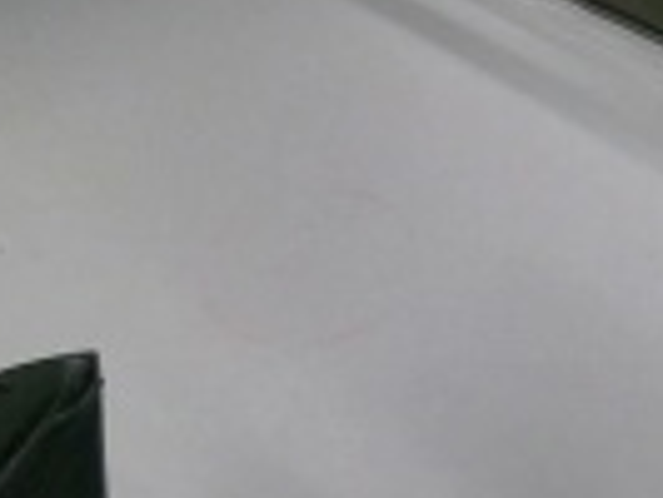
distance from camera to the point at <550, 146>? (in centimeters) approximately 20.9 centimeters
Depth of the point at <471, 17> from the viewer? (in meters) approximately 0.244 meters
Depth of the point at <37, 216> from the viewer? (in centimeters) approximately 21.4 centimeters
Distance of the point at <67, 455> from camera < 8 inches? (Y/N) Y
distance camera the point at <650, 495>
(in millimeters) approximately 151 millimeters
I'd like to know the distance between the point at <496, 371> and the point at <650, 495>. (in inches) approximately 1.3 inches
